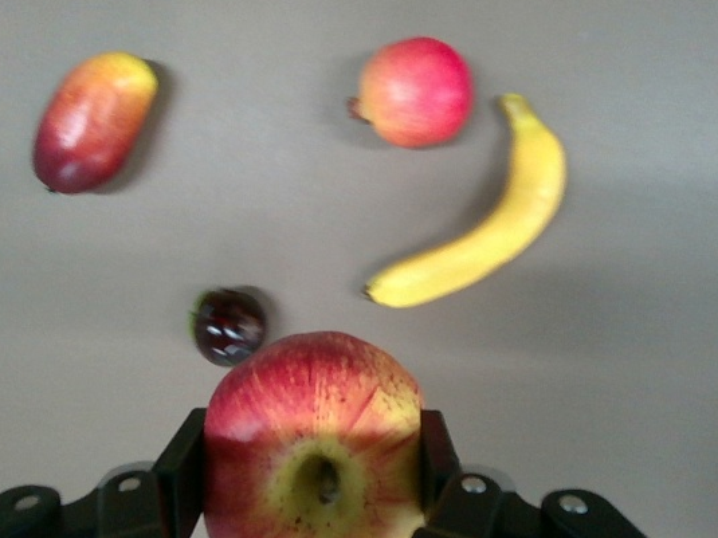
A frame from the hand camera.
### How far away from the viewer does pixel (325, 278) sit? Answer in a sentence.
In this image, the depth of pixel (325, 278) is roughly 17.2 inches.

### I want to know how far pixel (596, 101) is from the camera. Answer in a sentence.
The depth of pixel (596, 101) is 15.6 inches.

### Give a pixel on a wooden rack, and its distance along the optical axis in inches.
I'd need a view that shows the wooden rack, and this one doesn't.

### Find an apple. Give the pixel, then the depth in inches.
(313, 396), 5.6 inches

